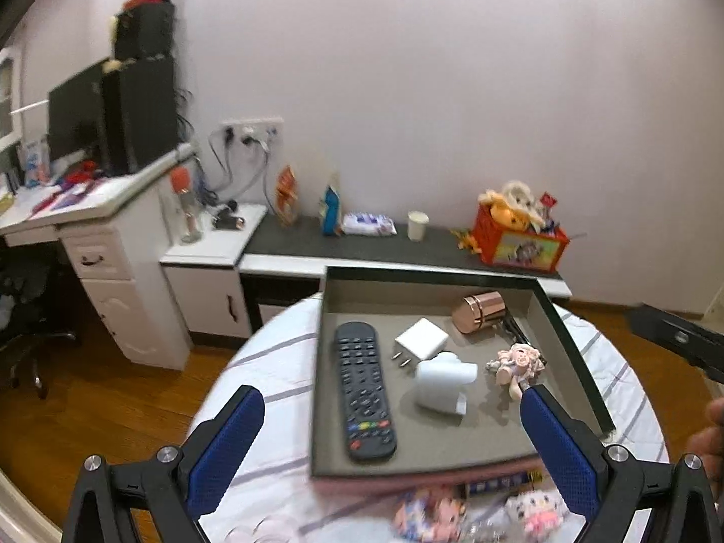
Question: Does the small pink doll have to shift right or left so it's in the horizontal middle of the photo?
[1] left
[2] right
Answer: 1

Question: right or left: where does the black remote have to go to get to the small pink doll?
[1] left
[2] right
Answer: 2

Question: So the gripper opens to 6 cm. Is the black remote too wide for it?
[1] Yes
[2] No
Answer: 2

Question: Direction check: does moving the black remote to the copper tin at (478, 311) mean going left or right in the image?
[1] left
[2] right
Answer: 2

